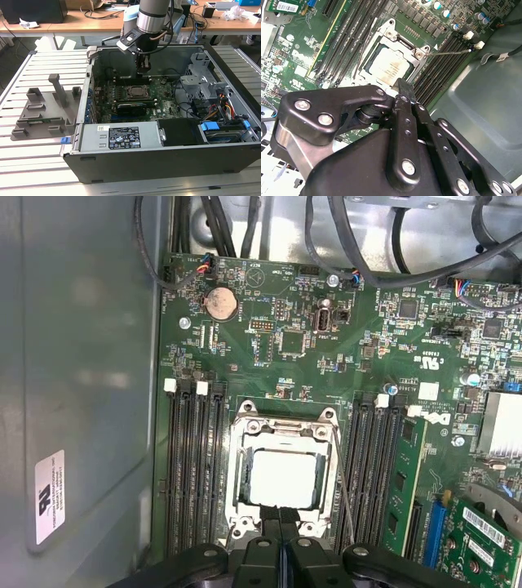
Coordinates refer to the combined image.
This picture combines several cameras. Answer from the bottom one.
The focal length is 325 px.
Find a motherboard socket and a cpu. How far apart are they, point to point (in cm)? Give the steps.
Motherboard socket: at (242, 441), depth ≈ 22.3 cm
Cpu: at (281, 478), depth ≈ 22.3 cm
Offset across the image ≈ 3.7 cm
Depth offset = 22.3 - 22.3 = 0.0 cm
Distance = √(offset across the image² + depth offset²) = √(3.7² + 0.0²) = 3.7 cm
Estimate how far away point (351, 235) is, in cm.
15.3
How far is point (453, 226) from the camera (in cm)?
21.8
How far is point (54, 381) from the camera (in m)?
0.113
